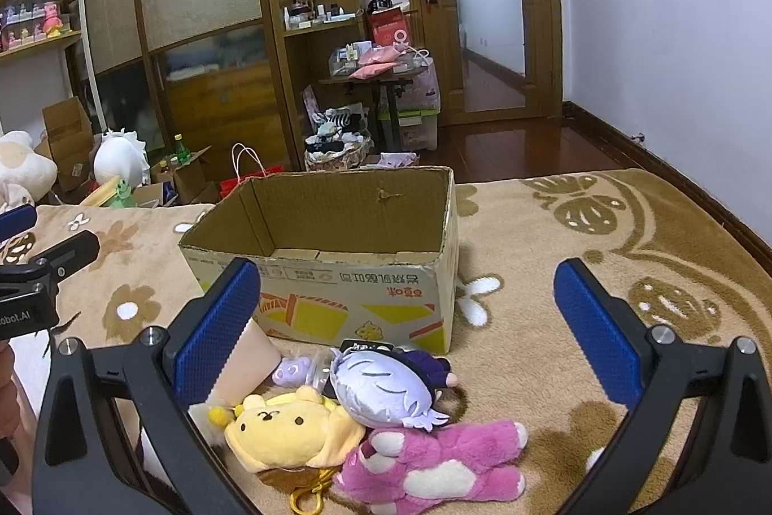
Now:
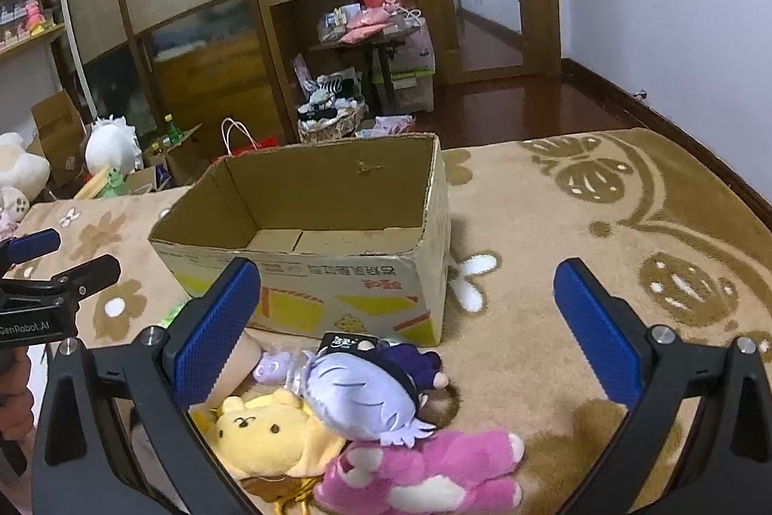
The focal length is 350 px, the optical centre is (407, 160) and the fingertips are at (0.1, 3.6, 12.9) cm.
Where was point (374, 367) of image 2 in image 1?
[397, 362]
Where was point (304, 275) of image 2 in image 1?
[334, 282]
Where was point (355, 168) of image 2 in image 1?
[375, 195]
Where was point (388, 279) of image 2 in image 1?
[411, 287]
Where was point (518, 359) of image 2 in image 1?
[519, 367]
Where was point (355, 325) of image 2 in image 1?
[374, 333]
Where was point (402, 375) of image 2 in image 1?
[421, 372]
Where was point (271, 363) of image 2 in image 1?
[290, 367]
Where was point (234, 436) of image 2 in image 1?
[256, 429]
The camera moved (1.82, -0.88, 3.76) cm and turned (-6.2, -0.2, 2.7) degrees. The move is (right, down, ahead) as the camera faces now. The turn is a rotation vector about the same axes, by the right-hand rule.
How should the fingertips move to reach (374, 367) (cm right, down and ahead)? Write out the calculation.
In image 1: (397, 362)
Lens distortion: large, but it mostly cancels out here
Corrected for the turn = (397, 362) rotated by (6.2, 0.2, -2.7) degrees = (407, 315)
Shift in y = 315 - 367 = -52 px
Pixels from centre = 315 - 160 = 155 px
Depth = (focal length * move down - pixels from centre * move ahead) / shift = (350 * (-0.88) - 155 * 3.76) / (-52) = (-308 - 582.8) / (-52) = -890.8 / (-52) = 17.1 cm
Right of the camera ~ -1.9 cm
Down from the camera ~ 11.7 cm
Offset = (right, down, depth) - fingertips = (-1.9, 11.7, 17.1) - (0.1, 3.6, 12.9) = (-2.0, 8.1, 4.2) cm
Would closing now pinch that exact spot? no
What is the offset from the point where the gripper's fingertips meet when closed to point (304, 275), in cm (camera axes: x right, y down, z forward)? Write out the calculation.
In image 1: (334, 282)
Lens distortion: too large to triangulate
Estimated depth ~ 21.0 cm
Right of the camera ~ -6.6 cm
Down from the camera ~ 7.4 cm
Offset = (right, down, depth) - fingertips = (-6.6, 7.4, 21.0) - (0.1, 3.6, 12.9) = (-6.7, 3.8, 8.1) cm
Would closing now pinch that exact spot? no
